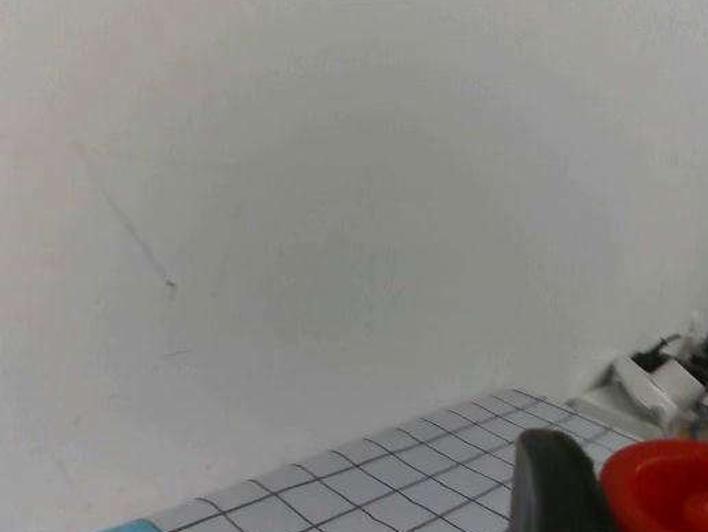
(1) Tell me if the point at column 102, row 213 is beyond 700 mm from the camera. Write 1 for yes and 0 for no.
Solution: 0
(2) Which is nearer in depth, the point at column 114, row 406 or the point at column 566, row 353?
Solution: Going with the point at column 114, row 406.
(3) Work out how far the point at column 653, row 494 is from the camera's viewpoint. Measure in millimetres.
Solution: Estimated at 108 mm.
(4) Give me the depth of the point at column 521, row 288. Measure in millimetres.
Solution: Its depth is about 830 mm.
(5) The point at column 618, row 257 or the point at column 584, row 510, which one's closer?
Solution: The point at column 584, row 510 is the nearer one.
